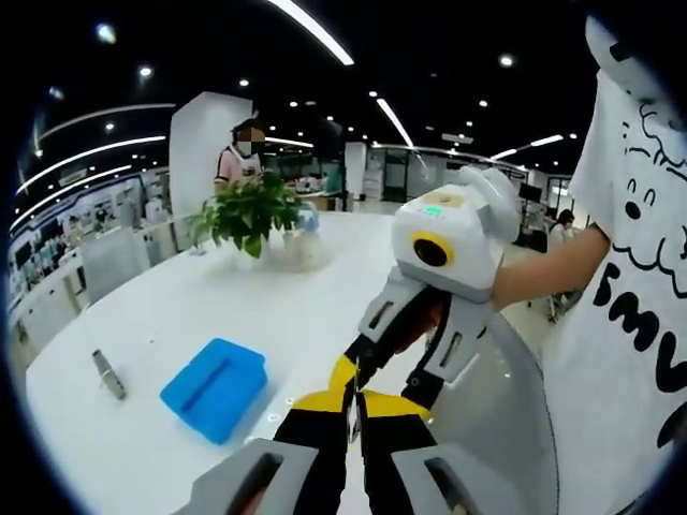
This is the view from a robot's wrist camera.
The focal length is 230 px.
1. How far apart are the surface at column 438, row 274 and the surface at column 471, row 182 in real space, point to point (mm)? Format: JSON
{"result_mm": 68}
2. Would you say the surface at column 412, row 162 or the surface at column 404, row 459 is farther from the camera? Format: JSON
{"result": "surface at column 412, row 162"}
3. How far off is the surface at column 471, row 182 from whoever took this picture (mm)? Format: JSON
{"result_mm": 129}
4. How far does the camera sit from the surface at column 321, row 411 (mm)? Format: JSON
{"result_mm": 82}
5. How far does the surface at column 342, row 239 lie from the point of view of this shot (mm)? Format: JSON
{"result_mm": 1067}
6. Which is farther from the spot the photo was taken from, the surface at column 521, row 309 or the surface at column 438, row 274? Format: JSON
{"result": "surface at column 521, row 309"}
